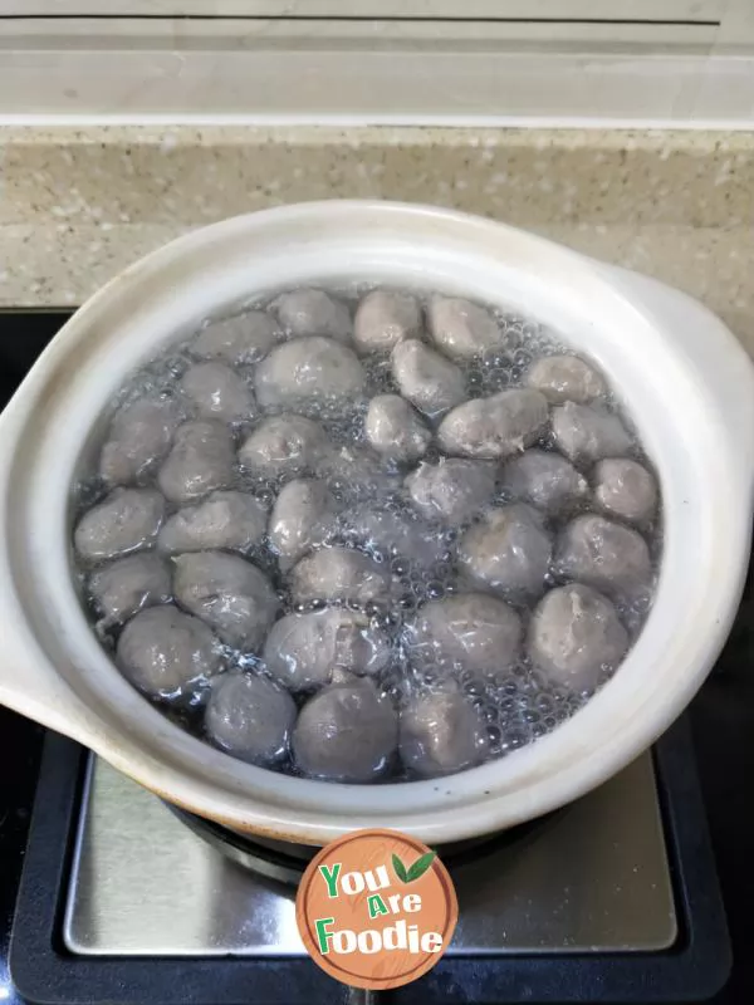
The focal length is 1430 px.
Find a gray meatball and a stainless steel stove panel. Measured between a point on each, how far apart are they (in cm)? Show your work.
Gray meatball: pixel (324, 647), depth ~ 48.4 cm
Stainless steel stove panel: pixel (255, 916), depth ~ 49.9 cm
Gap across the image ~ 9.8 cm
Depth gap = 49.9 - 48.4 = 1.5 cm
Total distance = sqrt(gap across the image**2 + depth gap**2) = sqrt(9.8**2 + 1.5**2) = 9.9 cm
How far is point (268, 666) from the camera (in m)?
0.490
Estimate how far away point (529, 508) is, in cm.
52.0
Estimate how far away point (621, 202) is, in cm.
66.1
